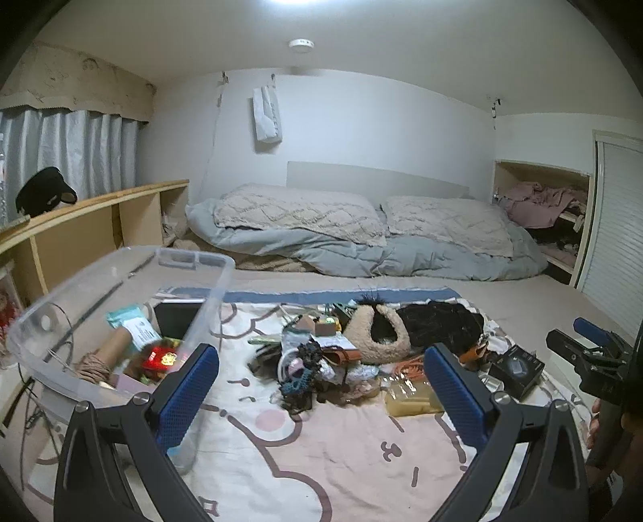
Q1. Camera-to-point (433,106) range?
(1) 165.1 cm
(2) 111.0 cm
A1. 2

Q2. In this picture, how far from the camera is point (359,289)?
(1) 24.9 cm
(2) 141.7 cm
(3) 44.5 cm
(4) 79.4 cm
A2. 4

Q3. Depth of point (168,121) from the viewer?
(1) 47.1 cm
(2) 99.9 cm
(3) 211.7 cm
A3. 2

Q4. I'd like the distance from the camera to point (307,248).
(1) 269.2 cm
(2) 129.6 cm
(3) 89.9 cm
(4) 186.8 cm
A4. 3

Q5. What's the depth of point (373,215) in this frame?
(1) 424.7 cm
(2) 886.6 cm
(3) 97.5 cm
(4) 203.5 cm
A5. 3

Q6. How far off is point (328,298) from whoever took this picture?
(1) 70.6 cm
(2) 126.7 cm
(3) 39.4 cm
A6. 1

